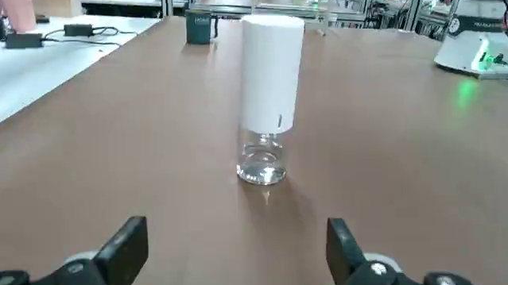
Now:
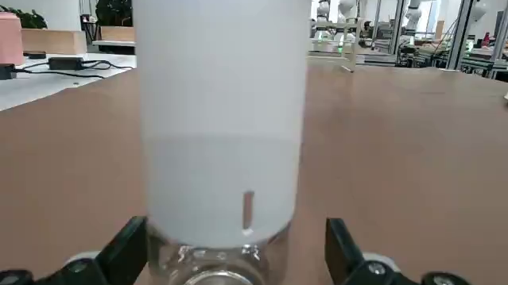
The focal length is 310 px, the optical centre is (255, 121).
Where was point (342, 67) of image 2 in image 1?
[316, 31]
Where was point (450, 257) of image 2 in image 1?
[361, 151]
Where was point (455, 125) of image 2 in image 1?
[391, 82]
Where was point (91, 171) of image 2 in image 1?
[167, 117]
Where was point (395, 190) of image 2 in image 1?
[341, 123]
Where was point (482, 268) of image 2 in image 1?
[374, 154]
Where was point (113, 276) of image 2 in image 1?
on the gripper
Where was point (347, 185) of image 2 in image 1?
[315, 121]
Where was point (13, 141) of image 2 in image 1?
[103, 100]
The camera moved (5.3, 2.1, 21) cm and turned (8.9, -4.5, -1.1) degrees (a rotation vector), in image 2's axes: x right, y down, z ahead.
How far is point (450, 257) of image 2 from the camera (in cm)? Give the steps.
Same point in image 1: (361, 151)
Lens distortion: small
With the camera's turn undone = (361, 151) rotated by (-8.9, 4.5, 1.1) degrees = (391, 205)
Parallax in x = 391 - 450 = -59 px
Pixels from centre = 391 - 255 = 136 px
Depth = (focal length × move right - pixels from centre × move ahead) / parallax = (310 × 5.3 - 136 × 21) / (-59) = (1643 - 2856) / (-59) = -1213 / (-59) = 20.6 cm
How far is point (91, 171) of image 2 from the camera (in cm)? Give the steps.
Same point in image 1: (167, 117)
Lens distortion: small
With the camera's turn undone = (167, 117) rotated by (-8.9, 4.5, 1.1) degrees = (192, 164)
Parallax in x = 192 - 91 = 101 px
Pixels from centre = 192 - 255 = -63 px
Depth = (focal length × move right - pixels from centre × move ahead) / parallax = (310 × 5.3 - (-63) × 21) / 101 = (1643 - (-1323)) / 101 = 2966 / 101 = 29.4 cm
